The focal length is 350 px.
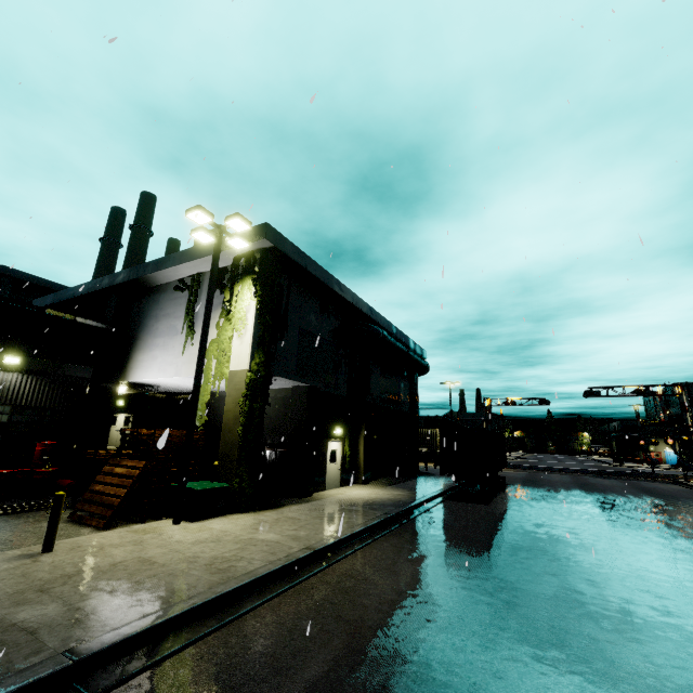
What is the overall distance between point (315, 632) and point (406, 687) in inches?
64.5

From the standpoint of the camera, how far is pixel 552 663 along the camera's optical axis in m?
4.79

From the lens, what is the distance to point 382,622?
18.7 ft

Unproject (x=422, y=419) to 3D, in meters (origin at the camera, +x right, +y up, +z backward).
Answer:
(16.98, -16.26, -77.06)

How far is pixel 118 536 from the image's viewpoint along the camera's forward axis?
8.76 metres

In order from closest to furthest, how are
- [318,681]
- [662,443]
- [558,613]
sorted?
1. [318,681]
2. [558,613]
3. [662,443]

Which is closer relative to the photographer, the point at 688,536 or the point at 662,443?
the point at 688,536

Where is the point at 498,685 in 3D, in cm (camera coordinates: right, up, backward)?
(189, -421, -430)

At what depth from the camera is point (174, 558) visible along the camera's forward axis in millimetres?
7426

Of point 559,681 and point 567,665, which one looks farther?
point 567,665

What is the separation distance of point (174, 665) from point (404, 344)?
24.4 m

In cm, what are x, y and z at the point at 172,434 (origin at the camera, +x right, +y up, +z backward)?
(-589, -299, -1173)

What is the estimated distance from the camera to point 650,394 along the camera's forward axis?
33.4 meters

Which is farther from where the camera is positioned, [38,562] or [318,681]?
[38,562]

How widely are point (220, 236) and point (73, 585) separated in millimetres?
10335

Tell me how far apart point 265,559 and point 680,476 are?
46689mm

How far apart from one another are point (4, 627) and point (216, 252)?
10353 millimetres

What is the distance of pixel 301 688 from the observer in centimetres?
413

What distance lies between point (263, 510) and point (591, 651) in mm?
9925

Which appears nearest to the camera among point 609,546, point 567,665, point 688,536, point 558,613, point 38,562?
point 567,665

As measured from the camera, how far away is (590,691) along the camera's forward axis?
14.0 feet

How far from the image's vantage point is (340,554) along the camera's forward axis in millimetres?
8641

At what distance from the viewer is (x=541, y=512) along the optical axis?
1546cm
